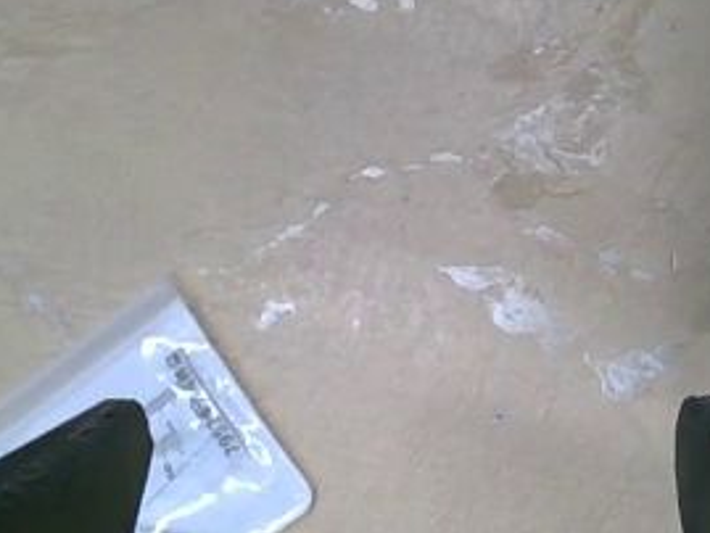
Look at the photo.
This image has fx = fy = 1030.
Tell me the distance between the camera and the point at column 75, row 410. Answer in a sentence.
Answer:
The point at column 75, row 410 appears at a camera distance of 32.0 cm.
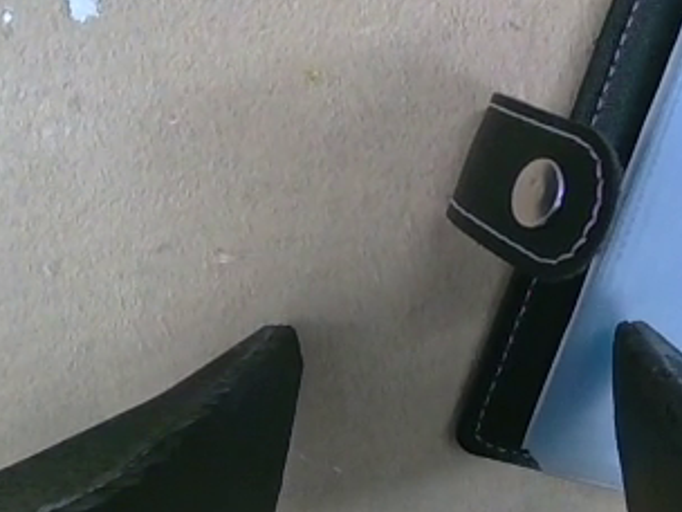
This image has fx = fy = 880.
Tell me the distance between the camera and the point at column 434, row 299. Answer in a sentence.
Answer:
The point at column 434, row 299 appears at a camera distance of 15.7 cm.
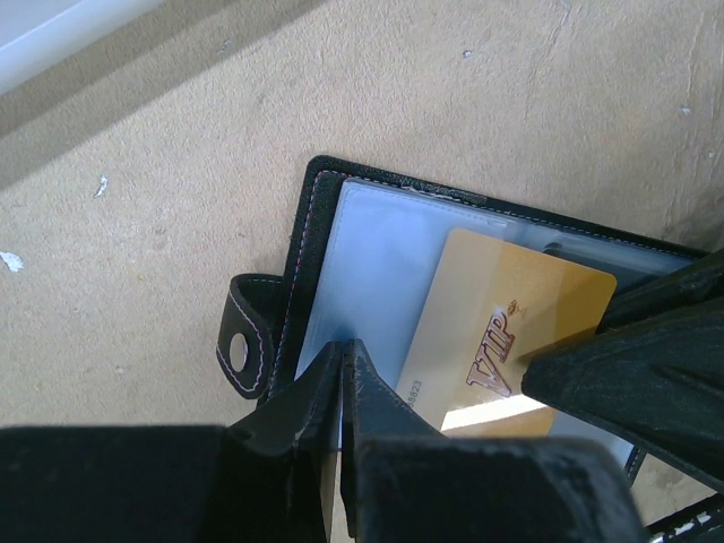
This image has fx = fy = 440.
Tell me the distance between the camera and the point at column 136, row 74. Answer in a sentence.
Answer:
The point at column 136, row 74 appears at a camera distance of 12.3 cm.
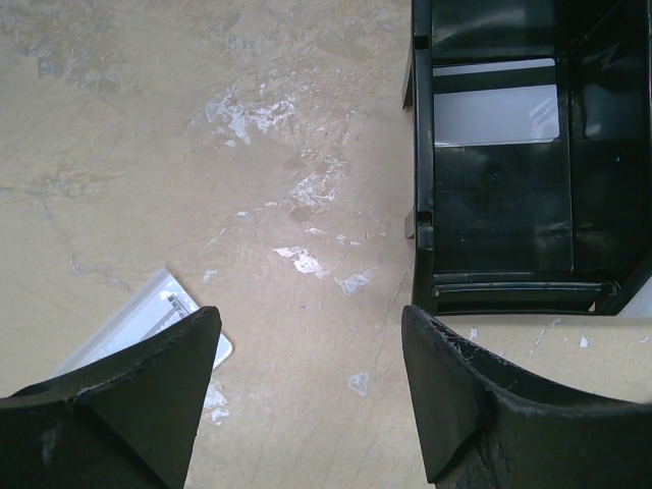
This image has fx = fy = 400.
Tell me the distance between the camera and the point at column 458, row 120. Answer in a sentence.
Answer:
The point at column 458, row 120 appears at a camera distance of 26.9 cm.
